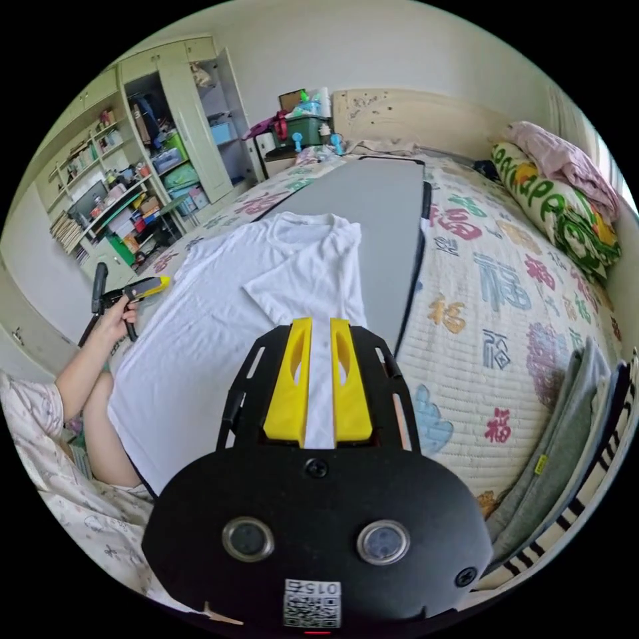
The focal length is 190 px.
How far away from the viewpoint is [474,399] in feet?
0.90

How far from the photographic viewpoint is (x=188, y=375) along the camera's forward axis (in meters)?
0.38

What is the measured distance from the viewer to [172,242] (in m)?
2.38

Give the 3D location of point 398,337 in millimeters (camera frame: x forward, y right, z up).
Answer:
(366, 167, -25)

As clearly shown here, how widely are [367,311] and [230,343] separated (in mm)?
315

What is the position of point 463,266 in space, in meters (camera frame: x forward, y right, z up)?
(0.448, 0.439, 0.175)

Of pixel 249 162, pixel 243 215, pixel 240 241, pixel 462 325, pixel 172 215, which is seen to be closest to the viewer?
pixel 462 325

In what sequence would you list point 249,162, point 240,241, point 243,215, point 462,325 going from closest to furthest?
point 462,325 → point 240,241 → point 243,215 → point 249,162

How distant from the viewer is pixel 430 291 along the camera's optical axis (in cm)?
41.6

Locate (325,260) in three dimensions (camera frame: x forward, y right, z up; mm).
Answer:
(501, 23, 177)

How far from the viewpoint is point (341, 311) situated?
400mm

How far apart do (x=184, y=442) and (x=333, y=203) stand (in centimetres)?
96.8

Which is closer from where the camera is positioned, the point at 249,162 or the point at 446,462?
the point at 446,462

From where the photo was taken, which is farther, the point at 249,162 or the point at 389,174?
the point at 249,162

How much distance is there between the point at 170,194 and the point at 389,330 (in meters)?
3.83

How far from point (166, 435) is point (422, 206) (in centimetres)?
116.7

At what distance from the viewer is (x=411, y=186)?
0.79 m

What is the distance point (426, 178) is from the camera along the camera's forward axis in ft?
2.96

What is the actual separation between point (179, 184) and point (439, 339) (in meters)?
3.94

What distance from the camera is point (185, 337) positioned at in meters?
0.44

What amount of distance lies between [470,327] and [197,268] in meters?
0.90

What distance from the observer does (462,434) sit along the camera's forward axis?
248 millimetres
